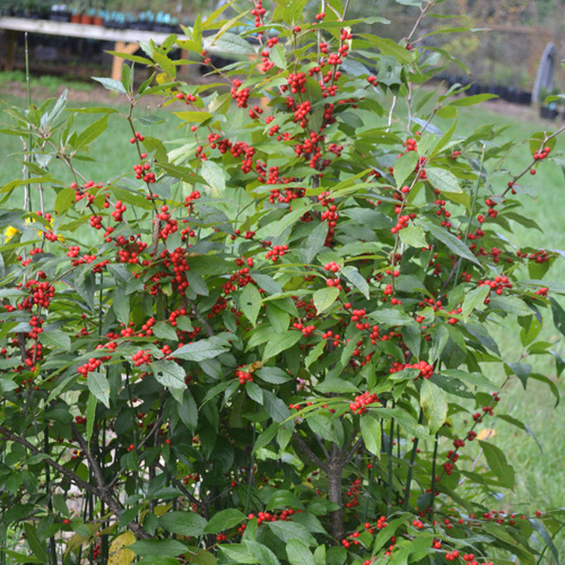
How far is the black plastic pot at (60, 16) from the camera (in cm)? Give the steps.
Edge pixels: (49, 15), (70, 17)
Physical span ≈ 32.2 cm
Span in pixels = √((70 − 49)² + (17 − 15)²) = 21 px
Focal length ≈ 730 px
Depth = focal length × physical span / span in pixels = 730 × 32.2 / 21 = 1119.3 cm
